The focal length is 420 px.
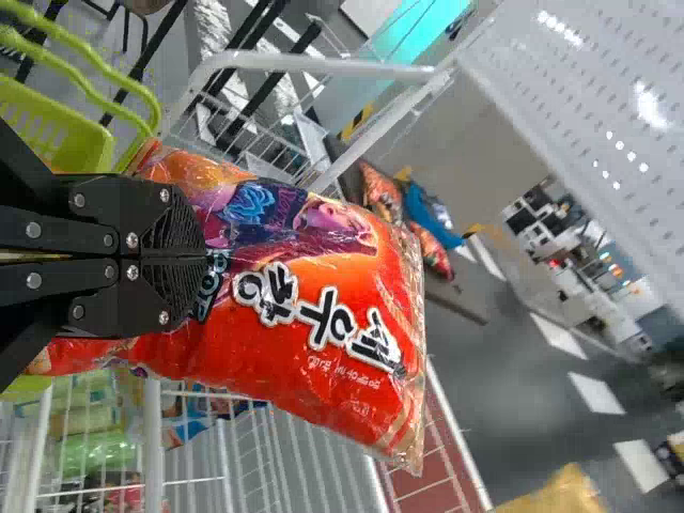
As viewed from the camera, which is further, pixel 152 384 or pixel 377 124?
pixel 377 124

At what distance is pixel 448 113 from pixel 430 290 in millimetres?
1010

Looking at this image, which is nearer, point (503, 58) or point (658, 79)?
point (658, 79)

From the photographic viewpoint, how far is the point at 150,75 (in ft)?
8.148

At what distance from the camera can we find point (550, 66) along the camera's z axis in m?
0.462

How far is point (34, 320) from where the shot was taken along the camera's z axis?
10.1 centimetres

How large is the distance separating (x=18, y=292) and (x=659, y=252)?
0.416m

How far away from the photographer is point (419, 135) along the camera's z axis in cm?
213.4

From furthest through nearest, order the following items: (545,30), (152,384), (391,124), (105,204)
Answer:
(391,124) → (545,30) → (152,384) → (105,204)

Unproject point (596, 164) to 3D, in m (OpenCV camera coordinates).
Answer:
(0.240, -0.087, 0.402)

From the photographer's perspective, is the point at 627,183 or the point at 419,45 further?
the point at 419,45

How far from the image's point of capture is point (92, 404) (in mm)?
757

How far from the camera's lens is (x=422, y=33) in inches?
88.63

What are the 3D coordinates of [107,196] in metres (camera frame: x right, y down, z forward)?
(-0.067, -0.016, 0.118)

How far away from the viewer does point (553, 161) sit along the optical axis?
0.427 metres

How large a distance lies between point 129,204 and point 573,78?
1.537 feet

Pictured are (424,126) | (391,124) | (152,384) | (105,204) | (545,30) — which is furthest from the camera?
(424,126)

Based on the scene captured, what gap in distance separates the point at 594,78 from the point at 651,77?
1.95 inches

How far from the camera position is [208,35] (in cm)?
349.4

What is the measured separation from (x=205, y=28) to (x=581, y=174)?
12.893ft

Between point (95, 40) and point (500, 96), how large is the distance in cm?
246.3

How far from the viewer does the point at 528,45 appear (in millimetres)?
490

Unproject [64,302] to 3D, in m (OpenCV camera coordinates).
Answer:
(-0.073, 0.013, 0.108)
